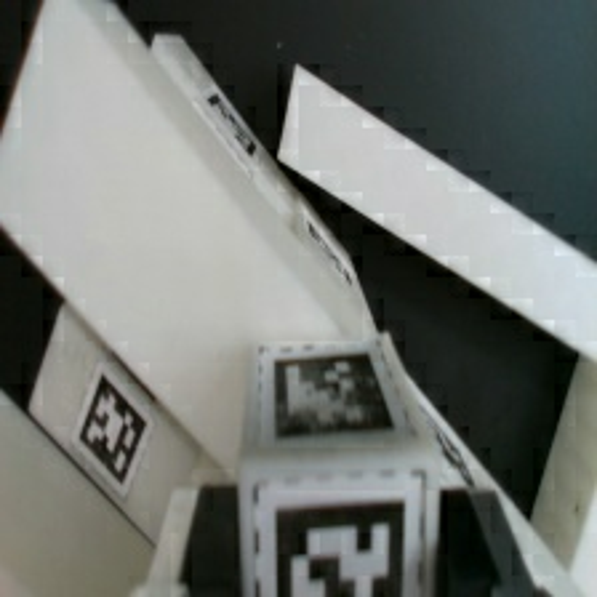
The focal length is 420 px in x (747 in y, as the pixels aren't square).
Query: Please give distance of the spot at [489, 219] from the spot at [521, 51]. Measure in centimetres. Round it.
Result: 5
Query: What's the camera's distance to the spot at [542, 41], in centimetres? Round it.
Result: 18
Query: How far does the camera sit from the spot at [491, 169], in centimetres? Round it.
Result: 19
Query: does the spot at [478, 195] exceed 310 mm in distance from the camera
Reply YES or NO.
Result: NO
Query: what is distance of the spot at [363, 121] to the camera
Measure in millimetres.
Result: 159
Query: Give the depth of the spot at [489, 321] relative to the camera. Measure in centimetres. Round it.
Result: 20
